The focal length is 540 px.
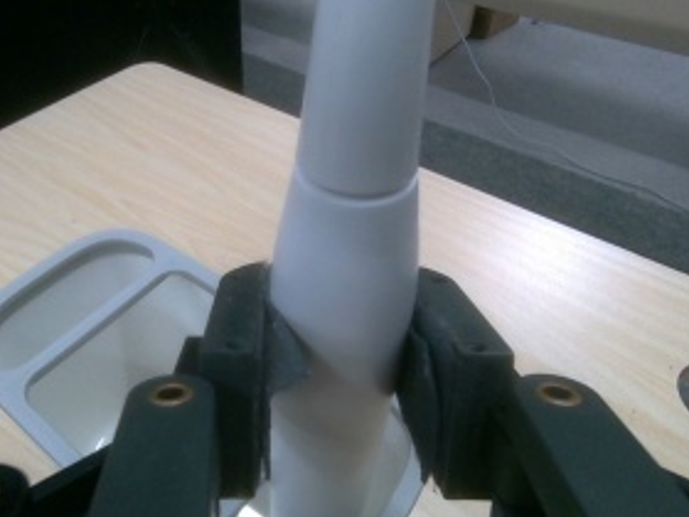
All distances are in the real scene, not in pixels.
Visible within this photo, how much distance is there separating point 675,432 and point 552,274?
110 millimetres

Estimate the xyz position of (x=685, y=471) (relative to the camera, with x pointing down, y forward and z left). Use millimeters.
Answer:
(102, 272, -161)

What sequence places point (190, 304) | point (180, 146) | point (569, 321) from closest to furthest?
1. point (190, 304)
2. point (569, 321)
3. point (180, 146)

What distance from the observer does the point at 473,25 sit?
2.085 meters

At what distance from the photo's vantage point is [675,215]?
1453mm

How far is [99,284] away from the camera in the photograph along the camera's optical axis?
19.8cm

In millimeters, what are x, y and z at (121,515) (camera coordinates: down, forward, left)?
(24, 48, 21)

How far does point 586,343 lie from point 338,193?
0.936ft

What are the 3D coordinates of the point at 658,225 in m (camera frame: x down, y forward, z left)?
(-0.082, 1.427, -0.774)

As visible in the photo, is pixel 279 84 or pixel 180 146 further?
pixel 279 84

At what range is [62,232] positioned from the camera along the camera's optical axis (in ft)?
1.163

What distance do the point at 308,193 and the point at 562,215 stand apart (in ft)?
4.816

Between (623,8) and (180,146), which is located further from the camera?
(623,8)

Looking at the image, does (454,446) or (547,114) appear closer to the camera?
(454,446)

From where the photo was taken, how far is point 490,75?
1.920 meters

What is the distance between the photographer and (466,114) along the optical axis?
173.7 centimetres

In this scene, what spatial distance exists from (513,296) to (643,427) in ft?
0.314

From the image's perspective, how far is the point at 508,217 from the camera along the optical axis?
15.55 inches

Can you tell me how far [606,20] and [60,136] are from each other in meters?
1.356

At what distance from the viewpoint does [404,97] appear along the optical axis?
0.073 m

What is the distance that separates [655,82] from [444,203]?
6.237ft

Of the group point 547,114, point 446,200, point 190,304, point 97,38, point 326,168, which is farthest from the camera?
point 547,114

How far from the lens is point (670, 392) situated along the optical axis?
30.2cm
